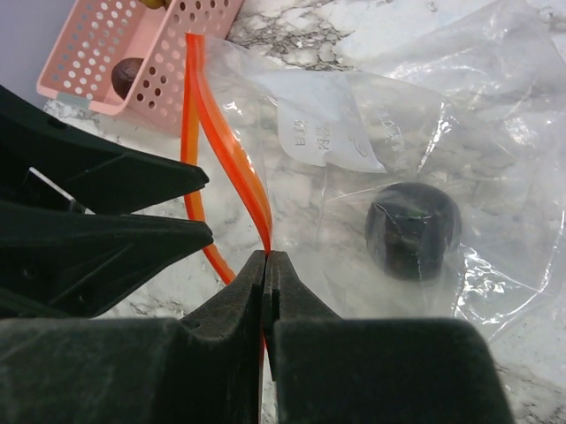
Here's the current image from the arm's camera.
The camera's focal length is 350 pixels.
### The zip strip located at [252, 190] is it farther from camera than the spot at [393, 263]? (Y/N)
N

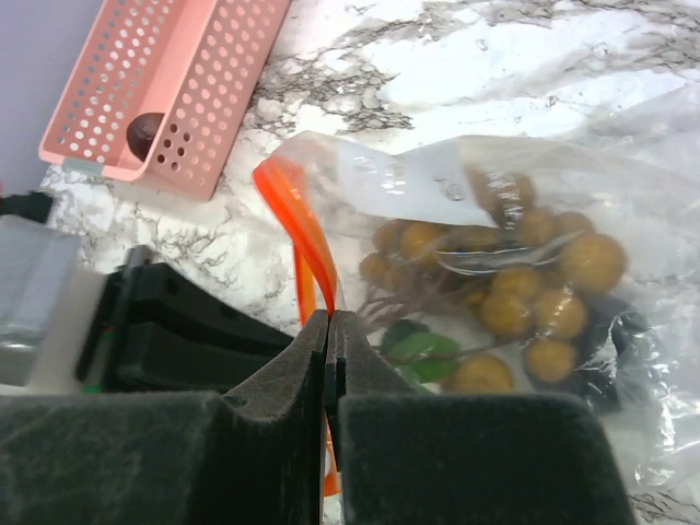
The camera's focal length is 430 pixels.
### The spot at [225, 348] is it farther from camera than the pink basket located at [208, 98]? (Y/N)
N

